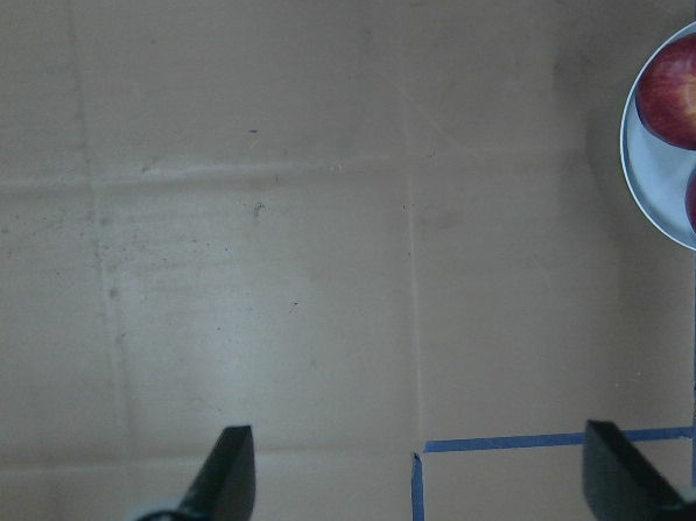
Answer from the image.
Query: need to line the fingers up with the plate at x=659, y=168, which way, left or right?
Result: Right.
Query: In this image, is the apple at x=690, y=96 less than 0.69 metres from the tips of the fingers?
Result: Yes.
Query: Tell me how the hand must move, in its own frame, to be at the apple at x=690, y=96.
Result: 7.6 inches to the right, 5.1 inches up and 8.1 inches forward.
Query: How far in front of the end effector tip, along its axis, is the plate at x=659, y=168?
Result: Around 10.6 inches.
